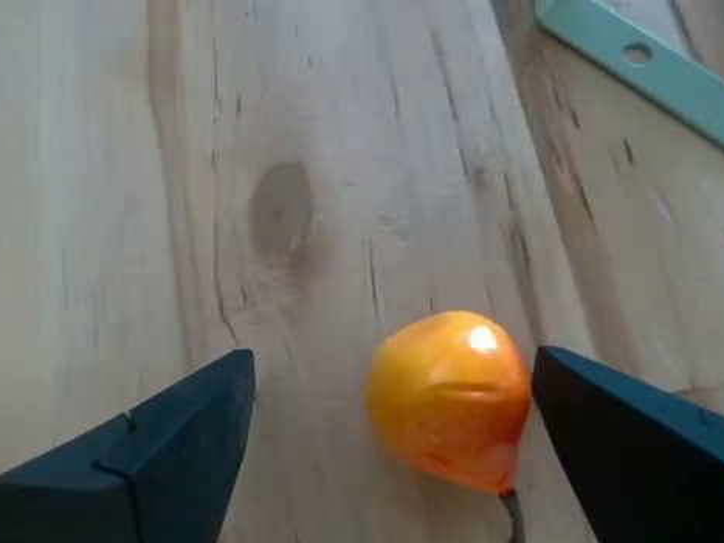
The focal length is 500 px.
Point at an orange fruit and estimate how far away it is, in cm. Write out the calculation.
Position in the image: (451, 397)
Edges: (431, 473), (465, 311)
Size in pixels = sqrt((465 - 431)^2 + (473 - 311)^2) = 166 px
Real size: about 3.0 cm
Distance from the camera = focal length * real size / size in pixels = 500 * 3.0 / 166 = 9.0 cm
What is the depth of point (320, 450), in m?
0.112
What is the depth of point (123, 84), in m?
0.143
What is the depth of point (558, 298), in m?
0.115
